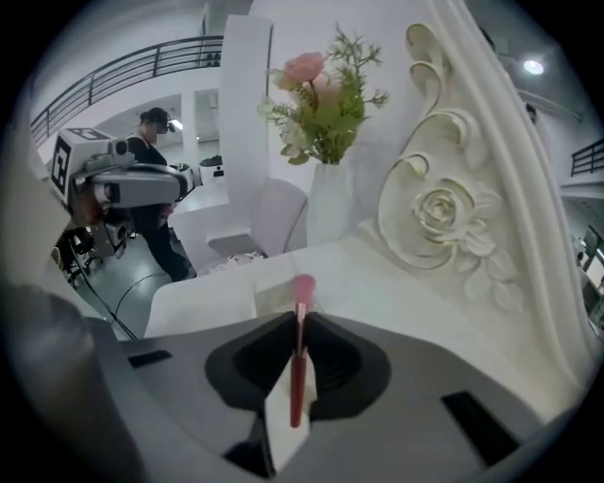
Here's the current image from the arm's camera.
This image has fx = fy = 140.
the surface at (353,158) → the surface at (287,179) length - 356 mm
depth reading for the surface at (273,125) - 578 mm
range to the surface at (287,179) - 552 mm
lens-to-surface at (353,158) distance - 249 mm
direct distance the surface at (246,200)–the surface at (297,345) - 818 mm
range delta the surface at (246,200) minus the surface at (297,345) - 679 mm
the surface at (403,239) depth - 163 mm
